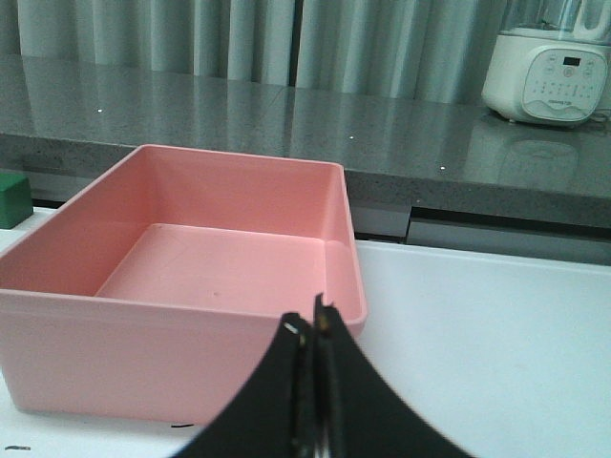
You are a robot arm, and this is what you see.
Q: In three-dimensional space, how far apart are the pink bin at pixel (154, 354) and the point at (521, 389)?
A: 11.4 inches
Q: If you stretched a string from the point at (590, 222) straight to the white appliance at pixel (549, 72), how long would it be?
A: Roughly 15.9 inches in a straight line.
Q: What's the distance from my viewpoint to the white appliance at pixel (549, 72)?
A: Around 34.0 inches.
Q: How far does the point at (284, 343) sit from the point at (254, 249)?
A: Best guess: 18.0 inches.
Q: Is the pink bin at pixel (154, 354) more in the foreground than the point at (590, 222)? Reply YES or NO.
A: YES.
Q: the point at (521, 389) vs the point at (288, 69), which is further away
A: The farther one is the point at (288, 69).
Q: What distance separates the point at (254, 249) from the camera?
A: Approximately 21.6 inches.
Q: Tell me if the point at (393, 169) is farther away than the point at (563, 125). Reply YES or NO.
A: NO.
